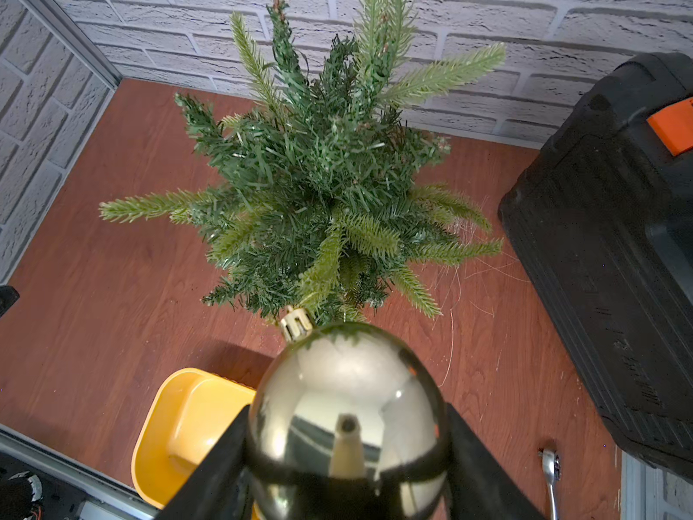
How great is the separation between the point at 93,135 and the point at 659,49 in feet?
3.30

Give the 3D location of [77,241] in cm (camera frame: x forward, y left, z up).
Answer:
(59.0, 54.1, 3.6)

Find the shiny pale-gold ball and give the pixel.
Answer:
[344,404]

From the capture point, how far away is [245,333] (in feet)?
1.67

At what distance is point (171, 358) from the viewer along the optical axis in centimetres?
51.2

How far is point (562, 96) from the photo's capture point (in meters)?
0.45

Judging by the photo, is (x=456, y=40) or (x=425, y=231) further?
(x=456, y=40)

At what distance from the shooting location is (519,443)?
16.52 inches

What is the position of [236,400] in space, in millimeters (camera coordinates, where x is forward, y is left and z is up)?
(480, 179, -212)

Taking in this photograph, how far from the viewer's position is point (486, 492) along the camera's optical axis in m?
0.06

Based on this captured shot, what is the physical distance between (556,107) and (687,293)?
353mm

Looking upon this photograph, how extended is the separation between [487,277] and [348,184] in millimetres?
374

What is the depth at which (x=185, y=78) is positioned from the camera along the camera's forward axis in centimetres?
65.9

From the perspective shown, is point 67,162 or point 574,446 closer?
point 574,446

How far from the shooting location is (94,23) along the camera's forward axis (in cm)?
59.9

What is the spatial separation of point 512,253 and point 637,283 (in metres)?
0.21

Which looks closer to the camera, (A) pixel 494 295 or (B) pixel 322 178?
(B) pixel 322 178

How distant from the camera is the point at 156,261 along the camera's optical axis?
561 millimetres
